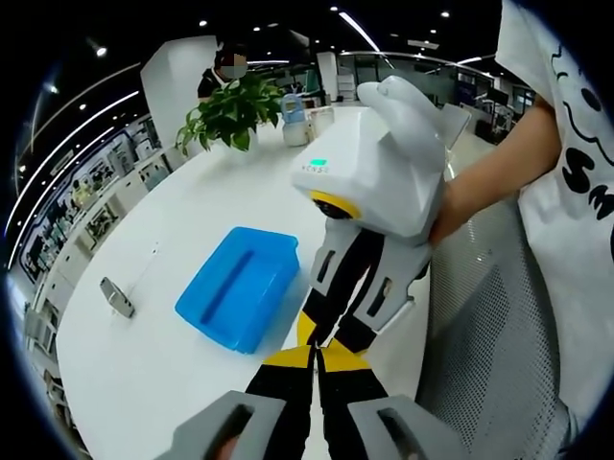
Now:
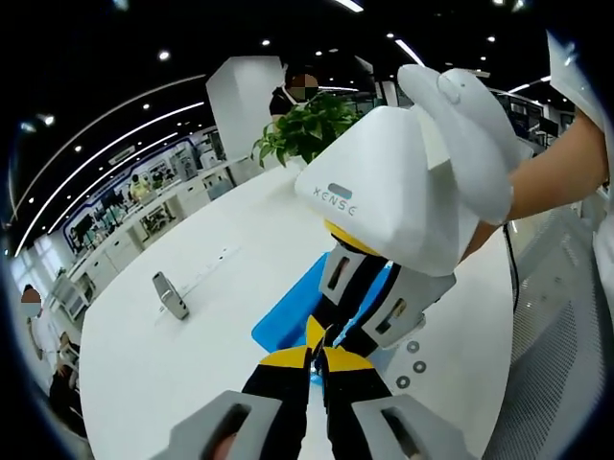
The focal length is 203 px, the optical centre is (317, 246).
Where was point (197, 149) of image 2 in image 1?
[133, 140]
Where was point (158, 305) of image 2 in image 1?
[108, 308]
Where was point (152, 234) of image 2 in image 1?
[98, 239]
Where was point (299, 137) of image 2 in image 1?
[219, 121]
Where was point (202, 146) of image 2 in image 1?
[138, 136]
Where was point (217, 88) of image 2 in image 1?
[151, 76]
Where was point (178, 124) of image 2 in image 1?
[114, 117]
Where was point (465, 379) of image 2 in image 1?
[379, 342]
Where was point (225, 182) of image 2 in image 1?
[162, 170]
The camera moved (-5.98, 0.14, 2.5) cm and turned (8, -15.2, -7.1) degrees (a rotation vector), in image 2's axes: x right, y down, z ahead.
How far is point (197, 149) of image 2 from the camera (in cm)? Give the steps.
Same point in image 1: (133, 140)
Lens distortion: too large to triangulate
Estimated depth: about 407.8 cm
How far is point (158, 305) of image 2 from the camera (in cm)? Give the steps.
Same point in image 1: (108, 308)
Lens distortion: too large to triangulate
Estimated depth: about 36.0 cm
